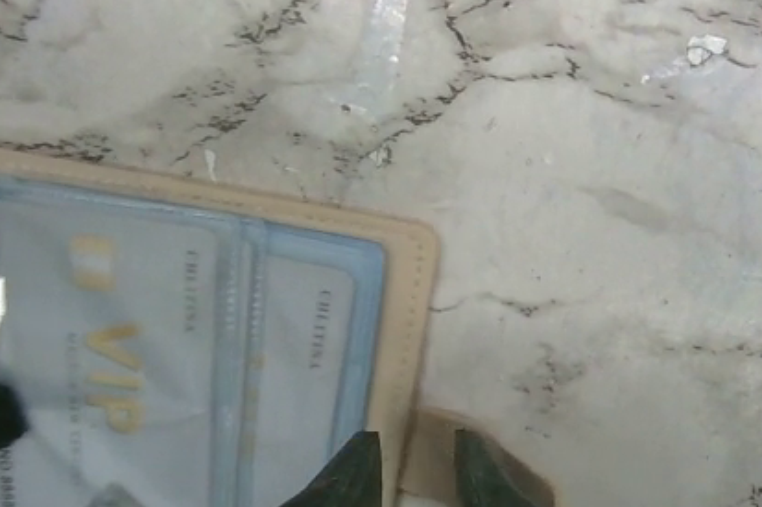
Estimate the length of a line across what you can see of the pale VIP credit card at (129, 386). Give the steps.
Real size ≈ 4.8 cm
Edge pixels: (4, 380), (210, 390)
Apparent size = √((210 - 4)² + (390 - 380)²) = 206 px
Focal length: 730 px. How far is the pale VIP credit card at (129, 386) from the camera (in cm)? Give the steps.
Depth = focal length × real size / apparent size = 730 × 4.8 / 206 = 17.0 cm
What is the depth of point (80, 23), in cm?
14.6
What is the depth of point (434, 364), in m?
0.164
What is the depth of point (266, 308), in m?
0.156
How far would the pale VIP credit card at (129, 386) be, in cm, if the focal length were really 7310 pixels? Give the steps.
Depth = focal length × real size / apparent size = 7310 × 4.8 / 206 = 170.3 cm
